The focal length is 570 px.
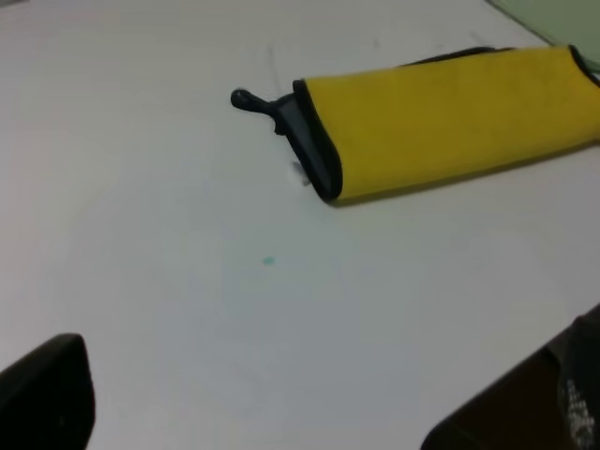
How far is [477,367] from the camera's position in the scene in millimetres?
396

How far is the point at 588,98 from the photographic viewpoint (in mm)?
552

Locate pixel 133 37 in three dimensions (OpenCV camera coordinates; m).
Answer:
(-0.165, -0.184, 0.574)

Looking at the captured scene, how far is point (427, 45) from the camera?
0.609 m

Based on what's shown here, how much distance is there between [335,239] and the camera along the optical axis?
45.1 centimetres

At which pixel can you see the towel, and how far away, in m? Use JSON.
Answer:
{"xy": [441, 117], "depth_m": 0.514}

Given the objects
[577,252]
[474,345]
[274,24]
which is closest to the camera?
[474,345]

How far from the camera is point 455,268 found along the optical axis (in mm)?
444

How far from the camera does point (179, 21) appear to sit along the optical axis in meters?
0.595

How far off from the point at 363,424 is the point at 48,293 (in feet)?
0.760

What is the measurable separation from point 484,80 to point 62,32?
41.5 cm

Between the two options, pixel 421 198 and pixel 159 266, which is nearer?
pixel 159 266

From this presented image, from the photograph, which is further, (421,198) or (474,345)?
(421,198)

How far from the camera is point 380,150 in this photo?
48.3 centimetres

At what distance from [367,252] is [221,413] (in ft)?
0.540

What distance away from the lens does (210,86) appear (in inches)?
21.32

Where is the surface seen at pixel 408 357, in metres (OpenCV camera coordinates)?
(0.076, 0.094, 0.396)

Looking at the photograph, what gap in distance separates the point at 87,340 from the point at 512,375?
0.944 feet
